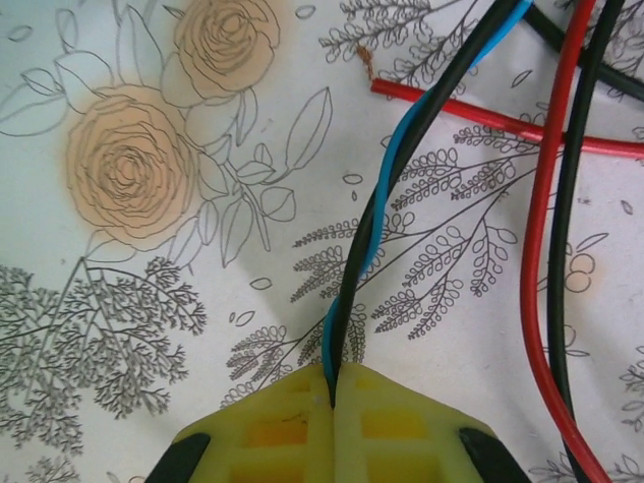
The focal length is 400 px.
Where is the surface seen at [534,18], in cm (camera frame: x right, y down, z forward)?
(4.4, -4.6, 8.1)

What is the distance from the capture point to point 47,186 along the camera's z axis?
110 millimetres

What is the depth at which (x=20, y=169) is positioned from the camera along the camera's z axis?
0.364 feet

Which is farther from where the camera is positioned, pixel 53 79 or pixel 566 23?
pixel 53 79

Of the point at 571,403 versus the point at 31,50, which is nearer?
the point at 571,403

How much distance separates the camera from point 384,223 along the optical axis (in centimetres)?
8.7

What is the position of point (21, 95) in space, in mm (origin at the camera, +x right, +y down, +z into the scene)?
(-82, -40, 108)

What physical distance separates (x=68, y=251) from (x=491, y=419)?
0.12 metres

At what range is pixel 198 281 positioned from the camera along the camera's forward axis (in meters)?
0.10

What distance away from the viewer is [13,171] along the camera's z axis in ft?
0.36

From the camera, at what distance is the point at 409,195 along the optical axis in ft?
0.30

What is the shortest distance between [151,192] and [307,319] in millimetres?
53

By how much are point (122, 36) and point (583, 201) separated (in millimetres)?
117

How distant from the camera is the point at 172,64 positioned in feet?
0.33

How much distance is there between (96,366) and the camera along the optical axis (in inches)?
4.43

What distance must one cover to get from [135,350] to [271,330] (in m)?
0.04

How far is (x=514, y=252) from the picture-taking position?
88 millimetres

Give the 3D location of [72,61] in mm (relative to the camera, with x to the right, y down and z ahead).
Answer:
(-66, -48, 105)

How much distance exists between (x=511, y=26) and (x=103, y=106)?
0.330 feet

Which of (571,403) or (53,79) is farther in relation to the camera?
(53,79)

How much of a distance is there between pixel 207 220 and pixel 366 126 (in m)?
0.05
